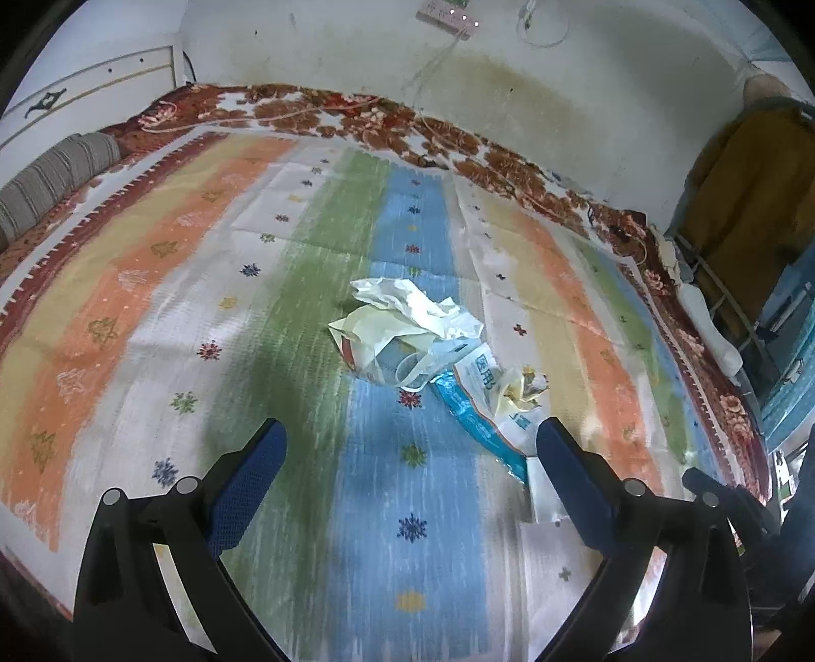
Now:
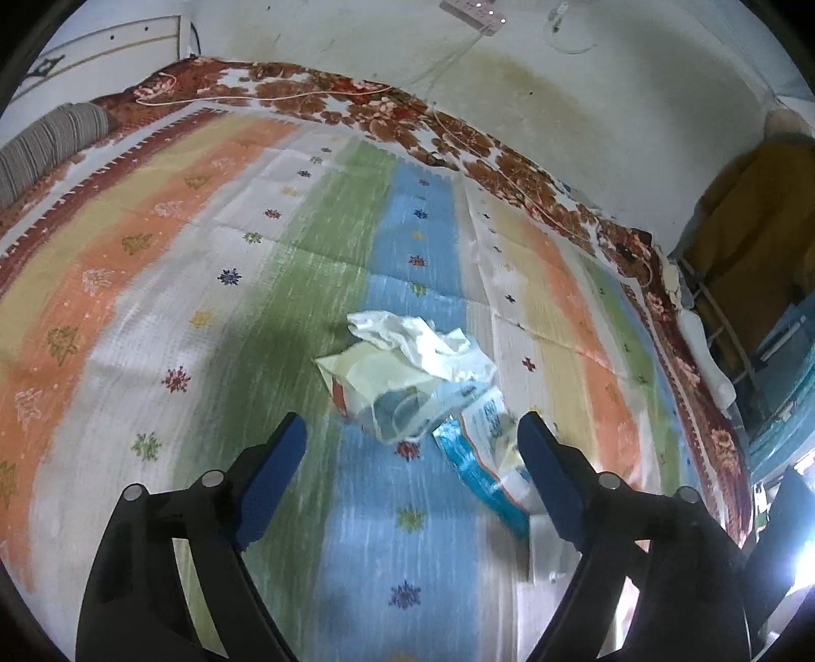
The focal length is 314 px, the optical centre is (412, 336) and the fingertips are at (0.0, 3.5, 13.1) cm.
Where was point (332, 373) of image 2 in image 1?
[341, 331]
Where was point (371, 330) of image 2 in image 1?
[370, 294]
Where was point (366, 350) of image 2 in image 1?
[367, 310]
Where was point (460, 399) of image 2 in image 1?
[454, 355]
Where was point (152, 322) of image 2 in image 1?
[186, 307]
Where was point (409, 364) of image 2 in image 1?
[403, 317]
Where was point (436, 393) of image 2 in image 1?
[432, 350]
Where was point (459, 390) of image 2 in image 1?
[453, 349]
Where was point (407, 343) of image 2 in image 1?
[400, 302]
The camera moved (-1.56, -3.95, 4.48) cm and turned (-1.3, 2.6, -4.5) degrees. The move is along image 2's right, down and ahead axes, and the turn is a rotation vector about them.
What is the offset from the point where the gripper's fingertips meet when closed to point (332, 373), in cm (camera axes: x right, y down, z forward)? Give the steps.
Match in image 1: (341, 331)
Lens distortion: small
Corrected for the turn = (341, 331) rotated by (1.3, -2.6, 4.5) degrees = (327, 318)
Parallax in y = 318 - 373 = -55 px
Pixels from centre = 318 - 336 = -18 px
Depth = (focal length · move down - pixels from centre · move ahead) / parallax = (314 · (-3.95) - (-18) · 4.48) / (-55) = (-1240.3 - (-80.64)) / (-55) = -1159.66 / (-55) = 21.1 cm
Right of the camera ≈ -5.5 cm
Down from the camera ≈ 2.6 cm
From the fingertips = (right, down, depth) - fingertips = (-5.5, 2.6, 21.1) - (0.0, 3.5, 13.1) = (-5.5, -0.9, 8.0) cm
Is that point where the fingertips would close? no
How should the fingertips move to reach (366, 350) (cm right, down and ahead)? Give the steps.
Match in image 1: (367, 310)
Lens distortion: small
Corrected for the turn = (367, 310) rotated by (1.3, -2.6, 4.5) degrees = (355, 299)
Parallax in y = 299 - 350 = -51 px
Pixels from centre = 299 - 336 = -37 px
Depth = (focal length · move down - pixels from centre · move ahead) / parallax = (314 · (-3.95) - (-37) · 4.48) / (-51) = (-1240.3 - (-165.76)) / (-51) = -1074.54 / (-51) = 21.1 cm
Right of the camera = (x - centre x) · depth / focal length = (366 - 412) · 21.1 / 314 = -3.1 cm
Down from the camera = (y - centre y) · depth / focal length = (350 - 336) · 21.1 / 314 = 0.9 cm
From the fingertips = (right, down, depth) - fingertips = (-3.1, 0.9, 21.1) - (0.0, 3.5, 13.1) = (-3.1, -2.6, 8.0) cm
Is that point where the fingertips would close? no
